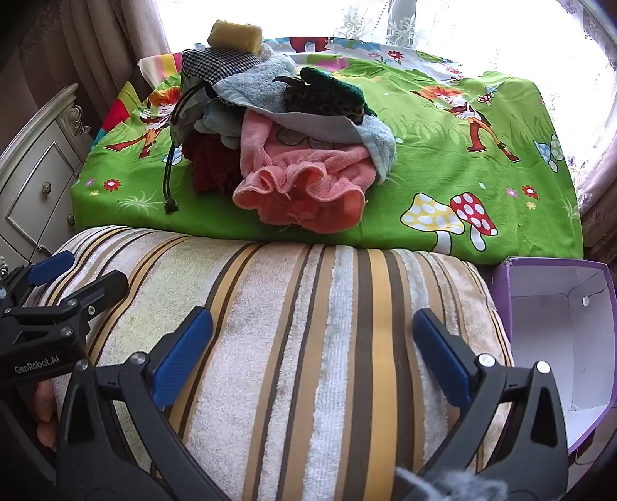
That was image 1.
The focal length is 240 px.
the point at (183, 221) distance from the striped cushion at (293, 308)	15.8 cm
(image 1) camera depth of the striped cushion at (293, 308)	11.3 cm
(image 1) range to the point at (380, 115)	31.1 cm
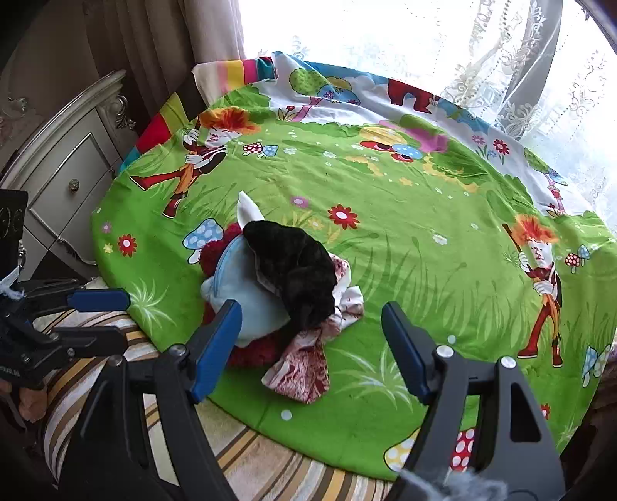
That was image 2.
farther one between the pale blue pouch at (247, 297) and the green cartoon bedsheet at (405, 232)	the green cartoon bedsheet
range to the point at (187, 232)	27.5 cm
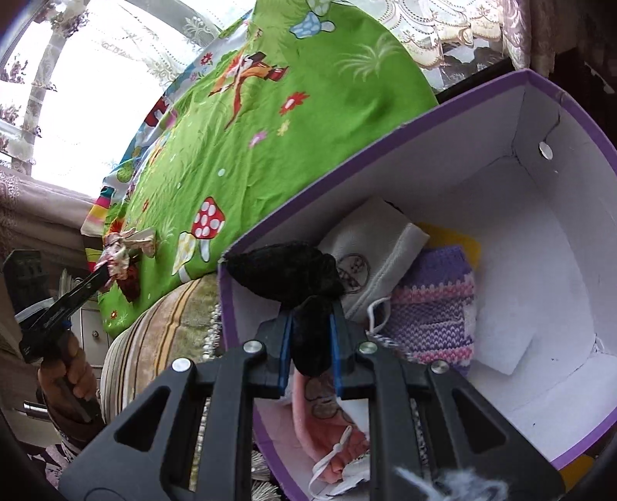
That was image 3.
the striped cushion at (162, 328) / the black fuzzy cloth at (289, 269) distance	16.2 cm
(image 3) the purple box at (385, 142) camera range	13.5 cm
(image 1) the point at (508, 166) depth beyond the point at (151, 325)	15.4 cm
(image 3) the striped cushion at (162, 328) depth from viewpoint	17.7 cm
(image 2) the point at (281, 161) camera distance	35.0 cm
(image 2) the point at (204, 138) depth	38.8 cm
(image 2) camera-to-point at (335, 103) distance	46.1 cm
